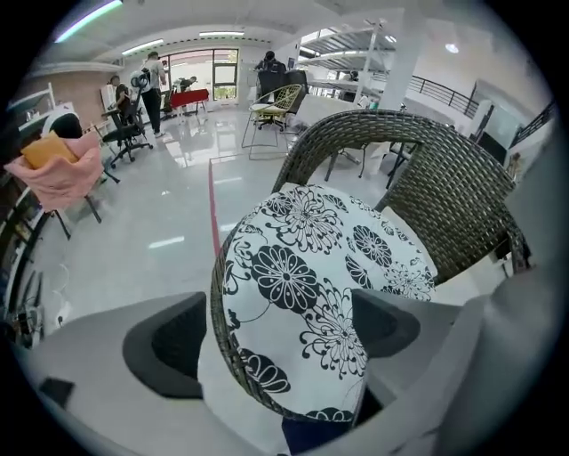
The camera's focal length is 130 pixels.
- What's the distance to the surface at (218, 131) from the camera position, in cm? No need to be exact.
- 180 cm.
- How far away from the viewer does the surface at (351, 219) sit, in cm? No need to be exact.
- 28 cm.
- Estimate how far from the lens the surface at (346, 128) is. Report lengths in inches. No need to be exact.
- 9 in.
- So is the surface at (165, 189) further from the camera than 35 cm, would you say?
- Yes.
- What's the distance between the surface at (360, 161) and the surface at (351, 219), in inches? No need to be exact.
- 66 in.
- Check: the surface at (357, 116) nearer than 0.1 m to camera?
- No.
